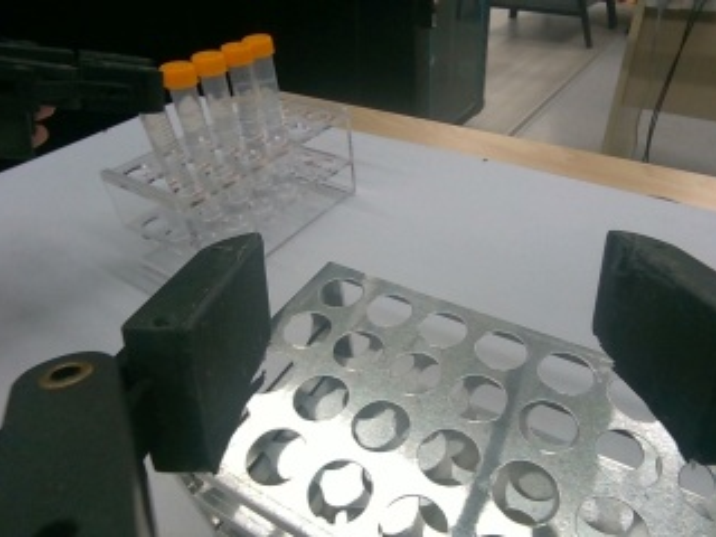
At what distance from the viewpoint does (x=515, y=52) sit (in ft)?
9.770

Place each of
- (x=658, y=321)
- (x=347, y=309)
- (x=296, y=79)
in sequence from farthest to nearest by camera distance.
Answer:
1. (x=296, y=79)
2. (x=347, y=309)
3. (x=658, y=321)

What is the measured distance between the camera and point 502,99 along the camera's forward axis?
2372 millimetres

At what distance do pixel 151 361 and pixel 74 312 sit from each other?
29.5cm

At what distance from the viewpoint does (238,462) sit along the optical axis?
0.150 metres

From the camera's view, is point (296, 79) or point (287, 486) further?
point (296, 79)

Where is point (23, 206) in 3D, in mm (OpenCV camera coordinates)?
(-285, -53, 439)

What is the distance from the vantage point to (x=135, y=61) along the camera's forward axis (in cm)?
30.2

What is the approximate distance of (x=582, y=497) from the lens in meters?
0.128

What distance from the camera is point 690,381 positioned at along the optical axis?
0.245 feet

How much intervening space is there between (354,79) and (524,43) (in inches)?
86.02

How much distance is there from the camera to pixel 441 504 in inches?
5.18

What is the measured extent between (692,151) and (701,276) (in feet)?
7.176

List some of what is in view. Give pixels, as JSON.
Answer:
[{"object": "clear plastic rack", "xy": [258, 186]}]

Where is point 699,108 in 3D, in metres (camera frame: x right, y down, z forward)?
(0.932, -0.438, 1.247)

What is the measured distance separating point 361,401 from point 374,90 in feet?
4.878

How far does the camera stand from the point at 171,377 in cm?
7.2

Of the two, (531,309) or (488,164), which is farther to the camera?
(488,164)
